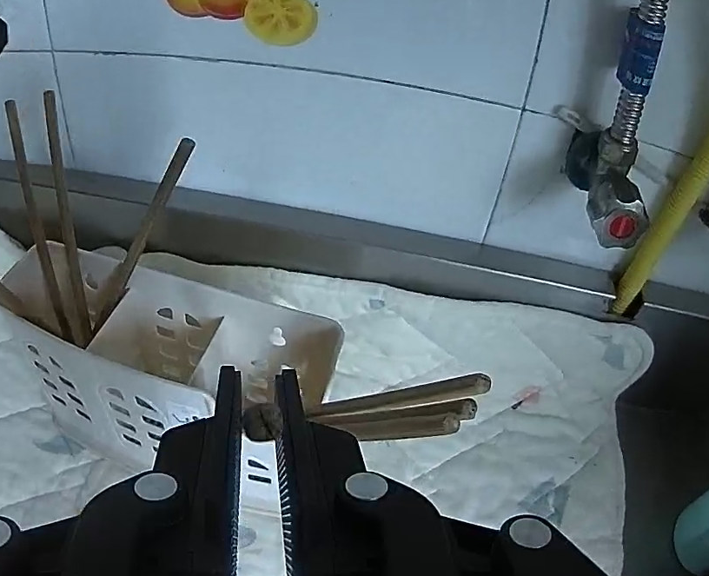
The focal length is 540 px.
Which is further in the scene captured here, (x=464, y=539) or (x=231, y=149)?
(x=231, y=149)

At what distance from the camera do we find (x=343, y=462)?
0.306 ft

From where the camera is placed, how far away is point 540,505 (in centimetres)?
36.3

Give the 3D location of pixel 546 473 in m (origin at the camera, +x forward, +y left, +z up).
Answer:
(0.382, -0.154, -0.144)

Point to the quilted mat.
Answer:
[513, 463]

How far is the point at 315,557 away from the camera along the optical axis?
72 mm

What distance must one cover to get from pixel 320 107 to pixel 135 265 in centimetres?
15.5

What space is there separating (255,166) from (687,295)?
1.169 feet

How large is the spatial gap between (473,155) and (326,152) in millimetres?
100

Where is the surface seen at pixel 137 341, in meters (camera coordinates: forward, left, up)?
(0.312, 0.133, -0.035)

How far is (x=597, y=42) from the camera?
0.890 feet

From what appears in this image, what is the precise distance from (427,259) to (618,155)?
0.154 m

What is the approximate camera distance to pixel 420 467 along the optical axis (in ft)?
1.240

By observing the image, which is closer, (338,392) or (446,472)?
(446,472)

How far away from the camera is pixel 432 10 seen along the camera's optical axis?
0.910 feet

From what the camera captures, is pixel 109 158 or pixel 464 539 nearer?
pixel 464 539

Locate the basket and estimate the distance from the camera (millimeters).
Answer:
(139, 391), 252 millimeters

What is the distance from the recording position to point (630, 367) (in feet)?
1.292

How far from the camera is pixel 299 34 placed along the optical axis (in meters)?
0.299
